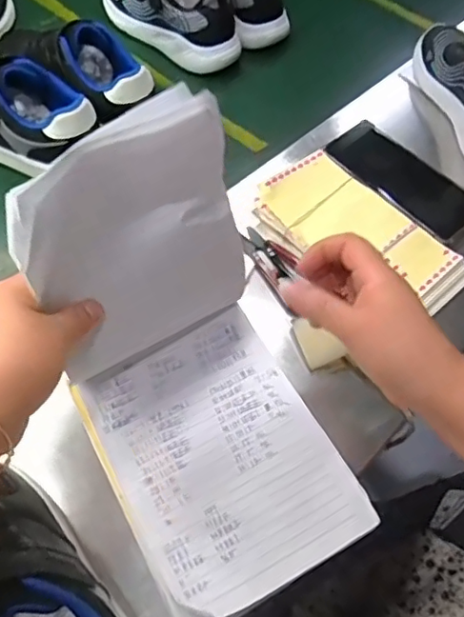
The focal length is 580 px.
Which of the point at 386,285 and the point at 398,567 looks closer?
the point at 386,285

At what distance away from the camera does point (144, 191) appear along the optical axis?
335 millimetres

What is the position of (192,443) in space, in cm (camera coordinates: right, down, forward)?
(-2.9, 10.0, 42.7)

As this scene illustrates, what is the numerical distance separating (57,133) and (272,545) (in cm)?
40.7

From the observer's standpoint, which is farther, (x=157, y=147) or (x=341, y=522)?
(x=341, y=522)

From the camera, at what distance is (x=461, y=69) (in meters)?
0.588

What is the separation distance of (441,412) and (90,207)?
0.230 m

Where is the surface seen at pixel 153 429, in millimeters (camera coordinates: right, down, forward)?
(-58, 90, 429)

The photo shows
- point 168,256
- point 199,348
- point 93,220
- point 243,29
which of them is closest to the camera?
point 93,220

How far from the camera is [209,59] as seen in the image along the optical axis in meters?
0.678

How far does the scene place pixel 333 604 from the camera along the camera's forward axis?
56.7 centimetres

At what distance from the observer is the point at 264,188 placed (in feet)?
1.765

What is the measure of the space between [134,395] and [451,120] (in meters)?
0.452

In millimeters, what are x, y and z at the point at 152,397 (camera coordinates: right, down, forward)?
(-60, 68, 442)

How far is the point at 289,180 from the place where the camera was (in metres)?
0.554

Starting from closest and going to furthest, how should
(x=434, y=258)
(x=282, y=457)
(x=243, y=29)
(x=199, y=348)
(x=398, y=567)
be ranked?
(x=282, y=457)
(x=199, y=348)
(x=434, y=258)
(x=398, y=567)
(x=243, y=29)

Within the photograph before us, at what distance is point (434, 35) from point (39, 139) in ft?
1.466

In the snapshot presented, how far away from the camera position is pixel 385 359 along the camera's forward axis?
34.0cm

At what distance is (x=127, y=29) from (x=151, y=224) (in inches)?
19.45

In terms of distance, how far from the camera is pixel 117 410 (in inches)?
17.04

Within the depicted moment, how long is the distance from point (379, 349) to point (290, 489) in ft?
0.438

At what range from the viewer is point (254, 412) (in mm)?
441

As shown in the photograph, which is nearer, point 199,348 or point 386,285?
point 386,285
